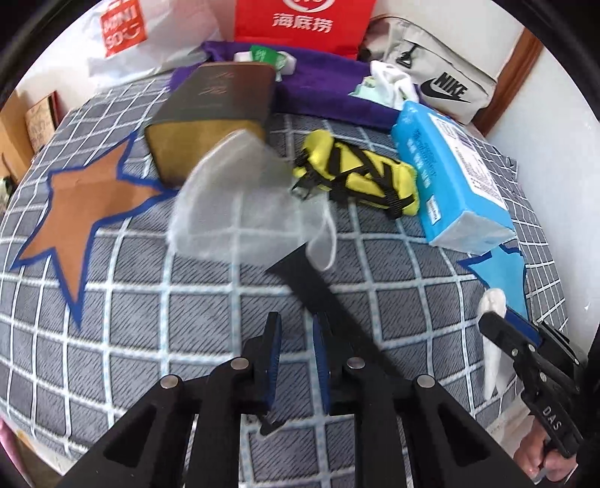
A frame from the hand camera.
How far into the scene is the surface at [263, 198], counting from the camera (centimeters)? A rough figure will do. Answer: 16 cm
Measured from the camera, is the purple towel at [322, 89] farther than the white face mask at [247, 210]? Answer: yes
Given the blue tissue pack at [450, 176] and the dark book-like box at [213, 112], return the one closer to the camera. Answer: the dark book-like box
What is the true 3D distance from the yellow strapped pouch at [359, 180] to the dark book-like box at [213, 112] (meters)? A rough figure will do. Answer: 0.10 m
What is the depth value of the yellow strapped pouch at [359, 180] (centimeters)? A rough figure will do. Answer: 14 cm
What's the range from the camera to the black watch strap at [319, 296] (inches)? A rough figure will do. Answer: 5 in
